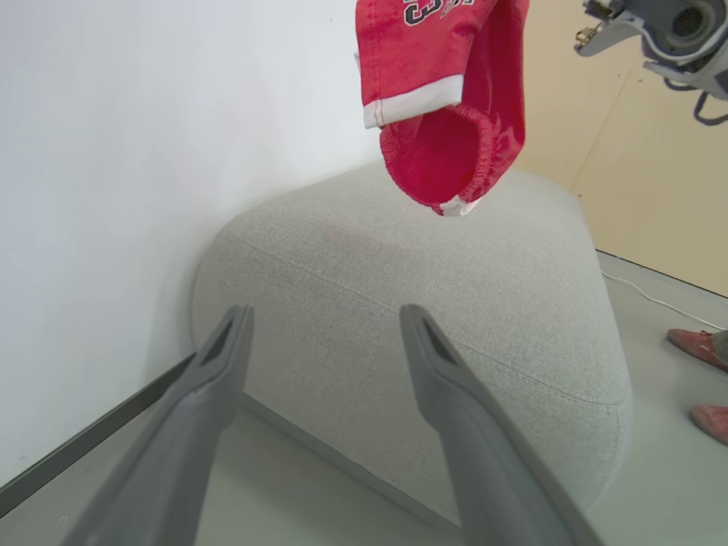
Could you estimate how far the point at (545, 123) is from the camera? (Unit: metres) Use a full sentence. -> Seen from the camera, the point at (545, 123) lies at a depth of 1.638 metres.
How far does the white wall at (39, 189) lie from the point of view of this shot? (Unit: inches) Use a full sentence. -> The camera sees the white wall at (39, 189) at a depth of 12.3 inches.
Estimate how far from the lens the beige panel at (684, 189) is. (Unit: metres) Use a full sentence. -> From the lens, the beige panel at (684, 189) is about 1.503 metres away.
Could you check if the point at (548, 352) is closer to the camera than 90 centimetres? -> yes
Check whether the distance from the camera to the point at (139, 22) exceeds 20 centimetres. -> yes
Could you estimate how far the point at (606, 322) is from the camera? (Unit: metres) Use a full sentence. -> In camera coordinates, the point at (606, 322) has a depth of 0.470 metres.
